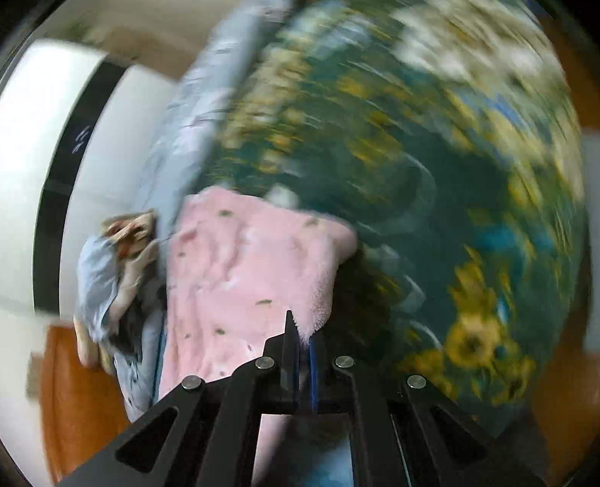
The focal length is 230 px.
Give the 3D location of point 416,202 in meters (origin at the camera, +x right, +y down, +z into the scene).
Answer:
(0.085, -0.031, 0.155)

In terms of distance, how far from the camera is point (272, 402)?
0.064 metres

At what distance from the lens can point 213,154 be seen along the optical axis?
1.462ft

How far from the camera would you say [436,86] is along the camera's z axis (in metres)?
0.152

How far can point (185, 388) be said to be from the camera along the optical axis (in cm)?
5.8

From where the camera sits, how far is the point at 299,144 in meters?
0.256

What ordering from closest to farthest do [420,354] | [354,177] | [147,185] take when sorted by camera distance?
[420,354] < [354,177] < [147,185]

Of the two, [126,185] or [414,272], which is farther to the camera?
[126,185]

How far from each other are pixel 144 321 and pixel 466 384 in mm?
598

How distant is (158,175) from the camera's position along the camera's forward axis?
752 mm

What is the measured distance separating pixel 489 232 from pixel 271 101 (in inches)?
14.10

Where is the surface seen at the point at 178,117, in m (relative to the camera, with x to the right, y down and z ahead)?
(-0.509, -0.539, 0.788)

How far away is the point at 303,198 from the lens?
232mm

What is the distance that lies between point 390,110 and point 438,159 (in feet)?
0.238

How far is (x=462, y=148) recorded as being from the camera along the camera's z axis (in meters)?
0.135

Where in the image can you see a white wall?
(33,148)

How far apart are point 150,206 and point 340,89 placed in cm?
68.4

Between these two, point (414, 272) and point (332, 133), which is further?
point (332, 133)
